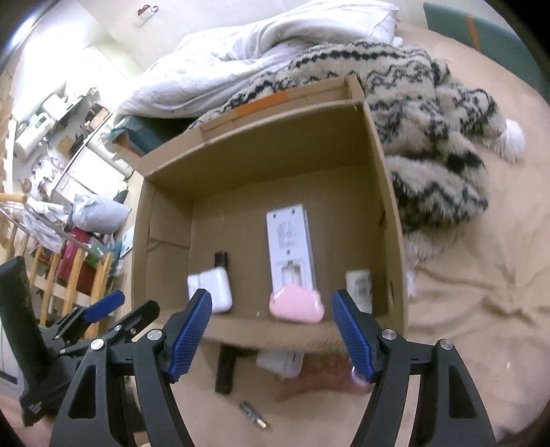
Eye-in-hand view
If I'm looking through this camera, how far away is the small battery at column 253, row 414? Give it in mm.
About 179 mm from the camera.
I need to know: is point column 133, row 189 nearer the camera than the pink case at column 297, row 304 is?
nope
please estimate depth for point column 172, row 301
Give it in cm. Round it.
27 cm from the camera.
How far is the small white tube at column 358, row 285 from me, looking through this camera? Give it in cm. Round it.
19 cm or so.
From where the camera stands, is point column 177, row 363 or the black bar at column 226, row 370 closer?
The nearer one is point column 177, row 363.
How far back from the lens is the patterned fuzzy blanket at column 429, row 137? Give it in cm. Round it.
The depth is 17 cm.
